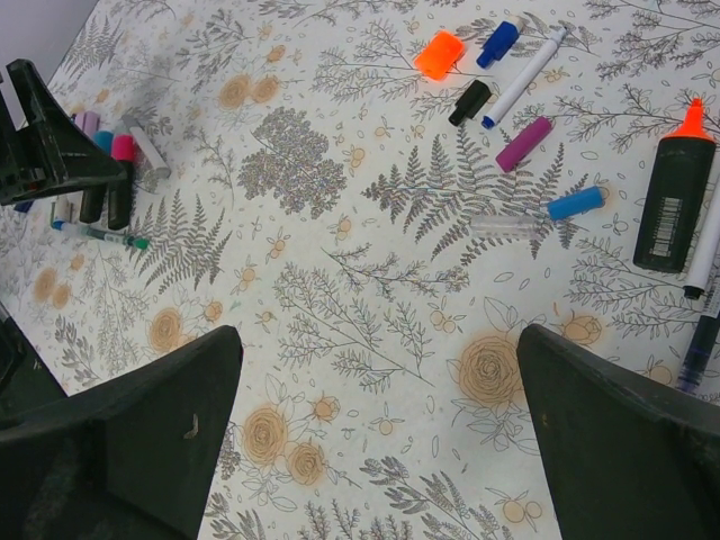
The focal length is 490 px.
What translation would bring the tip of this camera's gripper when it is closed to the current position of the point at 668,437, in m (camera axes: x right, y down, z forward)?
(0.040, 0.005, -0.079)

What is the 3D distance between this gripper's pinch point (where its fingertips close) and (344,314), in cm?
20.1

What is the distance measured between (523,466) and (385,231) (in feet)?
0.585

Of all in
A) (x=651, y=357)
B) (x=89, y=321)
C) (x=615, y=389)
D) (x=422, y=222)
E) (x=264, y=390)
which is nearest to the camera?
(x=615, y=389)

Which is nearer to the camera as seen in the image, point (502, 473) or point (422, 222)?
point (502, 473)

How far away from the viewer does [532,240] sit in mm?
295

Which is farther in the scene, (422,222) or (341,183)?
(341,183)

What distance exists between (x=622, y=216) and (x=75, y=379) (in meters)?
0.491

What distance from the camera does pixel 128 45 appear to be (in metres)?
0.618

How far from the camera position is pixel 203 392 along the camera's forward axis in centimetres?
11.9

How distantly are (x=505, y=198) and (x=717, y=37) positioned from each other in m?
0.152

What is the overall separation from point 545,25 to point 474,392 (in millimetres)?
259

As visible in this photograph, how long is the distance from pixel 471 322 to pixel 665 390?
213 mm

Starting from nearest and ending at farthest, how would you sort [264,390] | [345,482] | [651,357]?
[651,357]
[345,482]
[264,390]

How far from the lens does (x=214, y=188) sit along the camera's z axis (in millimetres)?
458

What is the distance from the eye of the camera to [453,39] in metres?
0.359

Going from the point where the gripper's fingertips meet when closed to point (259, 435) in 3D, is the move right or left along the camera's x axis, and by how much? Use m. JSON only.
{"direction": "left", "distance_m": 0.079}

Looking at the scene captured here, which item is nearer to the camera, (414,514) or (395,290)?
(414,514)

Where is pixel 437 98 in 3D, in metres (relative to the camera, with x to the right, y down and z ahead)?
(0.058, -0.129, 0.364)

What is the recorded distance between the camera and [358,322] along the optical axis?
1.121 ft

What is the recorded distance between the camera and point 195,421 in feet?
0.376

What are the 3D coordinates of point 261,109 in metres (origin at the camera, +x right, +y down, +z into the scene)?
(-0.091, -0.149, 0.458)

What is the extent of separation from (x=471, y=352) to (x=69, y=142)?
15.18 inches

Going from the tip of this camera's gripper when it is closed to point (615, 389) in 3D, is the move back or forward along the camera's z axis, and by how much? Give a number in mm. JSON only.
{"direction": "back", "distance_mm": 60}

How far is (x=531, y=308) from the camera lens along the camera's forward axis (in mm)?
286

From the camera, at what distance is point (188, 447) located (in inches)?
4.36

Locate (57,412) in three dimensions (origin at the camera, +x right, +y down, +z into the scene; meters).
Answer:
(-0.052, 0.024, 0.085)
